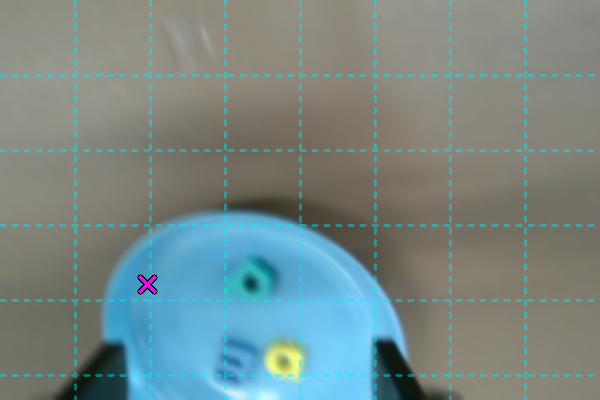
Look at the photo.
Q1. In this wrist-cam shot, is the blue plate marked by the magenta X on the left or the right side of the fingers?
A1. Left.

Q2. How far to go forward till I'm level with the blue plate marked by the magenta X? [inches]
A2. 4.4 inches.

